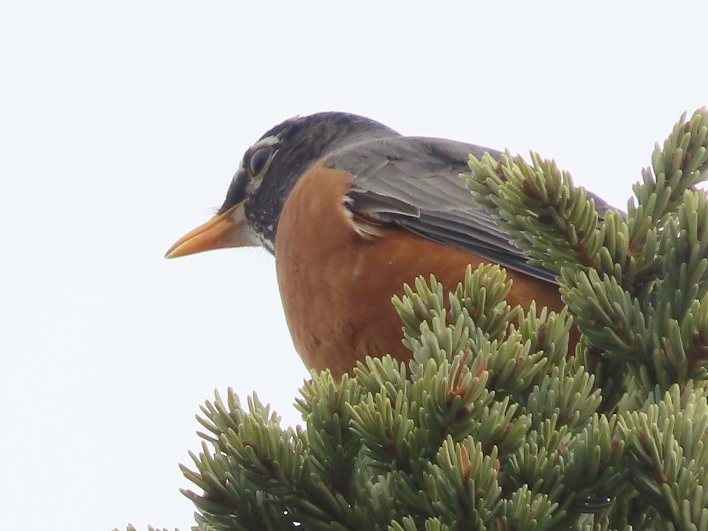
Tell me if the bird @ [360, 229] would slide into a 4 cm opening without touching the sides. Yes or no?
no
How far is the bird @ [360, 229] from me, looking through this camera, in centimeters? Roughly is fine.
Roughly 42 cm from the viewpoint.
